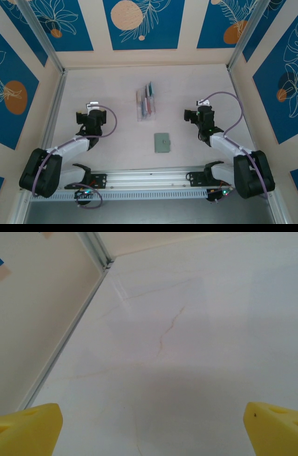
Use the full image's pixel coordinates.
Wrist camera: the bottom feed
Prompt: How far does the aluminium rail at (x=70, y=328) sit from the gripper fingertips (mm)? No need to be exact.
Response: 367

